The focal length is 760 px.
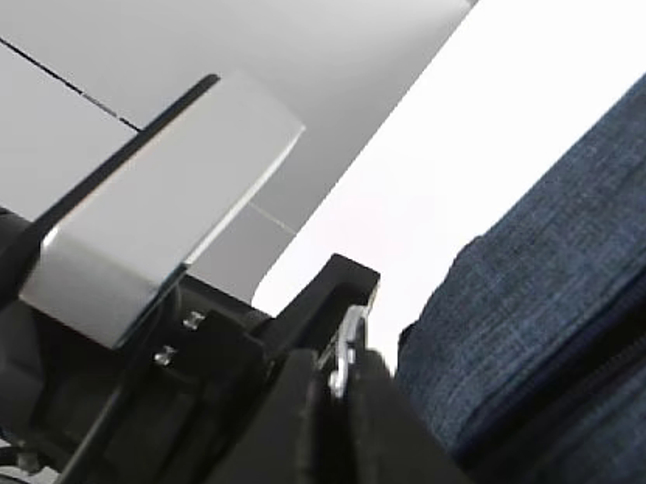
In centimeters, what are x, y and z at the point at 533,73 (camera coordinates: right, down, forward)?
(16.9, -13.5, 61.0)

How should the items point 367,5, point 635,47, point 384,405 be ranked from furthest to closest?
point 367,5, point 635,47, point 384,405

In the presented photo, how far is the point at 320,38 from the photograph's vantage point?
0.876 metres

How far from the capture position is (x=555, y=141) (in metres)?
0.533

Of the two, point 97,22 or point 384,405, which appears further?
point 97,22

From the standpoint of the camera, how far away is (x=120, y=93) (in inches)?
37.28

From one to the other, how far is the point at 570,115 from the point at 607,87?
0.031 meters

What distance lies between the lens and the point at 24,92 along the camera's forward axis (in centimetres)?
95.7

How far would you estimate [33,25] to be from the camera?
901mm

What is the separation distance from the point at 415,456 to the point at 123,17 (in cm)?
87.7

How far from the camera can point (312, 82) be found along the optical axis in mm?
913

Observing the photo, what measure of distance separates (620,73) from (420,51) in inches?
15.33

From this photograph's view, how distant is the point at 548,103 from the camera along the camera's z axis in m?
0.569

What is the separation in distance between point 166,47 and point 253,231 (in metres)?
0.290

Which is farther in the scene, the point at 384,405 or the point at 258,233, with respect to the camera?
the point at 258,233

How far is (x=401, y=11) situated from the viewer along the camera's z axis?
0.852 meters

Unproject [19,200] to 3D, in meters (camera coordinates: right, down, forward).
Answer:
(-0.409, -0.056, 1.043)

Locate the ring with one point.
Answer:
(345, 346)
